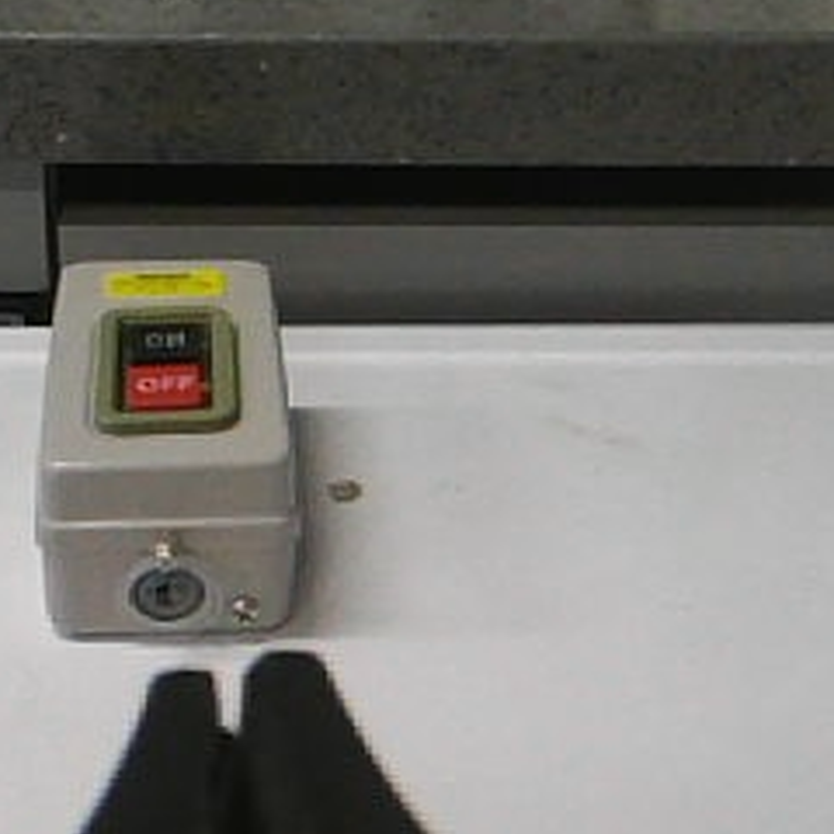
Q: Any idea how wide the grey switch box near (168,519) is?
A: Just about 5.6 cm.
